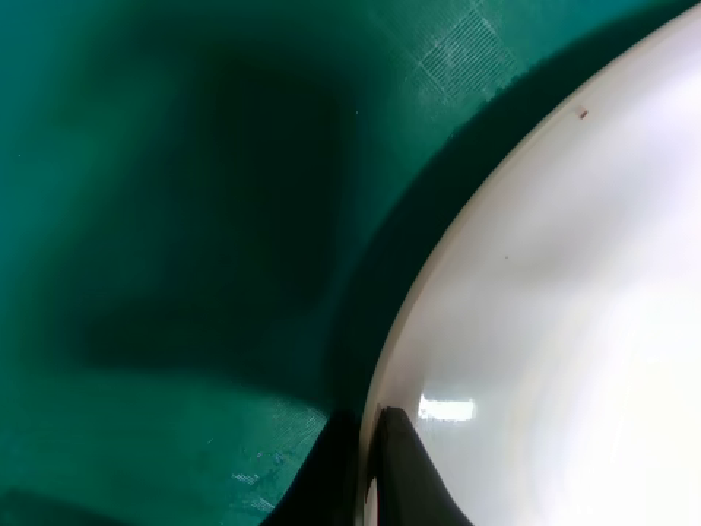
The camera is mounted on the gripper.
The estimated depth of the spot at (83, 418) from the camera is 97 millimeters.
The estimated depth of the spot at (646, 126) from the camera is 87 millimeters.
In the real scene, the spot at (618, 95) and the spot at (577, 360) are separated by 55 millimeters, point to point.
The spot at (469, 326) and the spot at (359, 279) are 25 millimeters apart.
